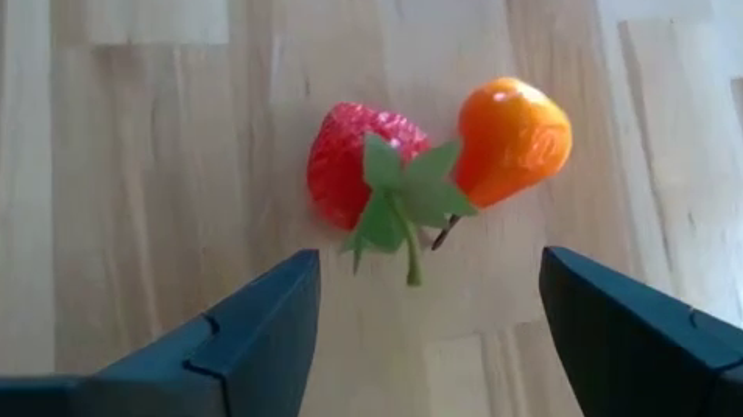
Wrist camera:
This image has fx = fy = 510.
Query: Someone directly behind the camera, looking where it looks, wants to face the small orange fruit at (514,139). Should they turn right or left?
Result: Right
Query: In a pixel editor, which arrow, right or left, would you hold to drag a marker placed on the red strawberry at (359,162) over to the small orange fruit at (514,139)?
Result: Right
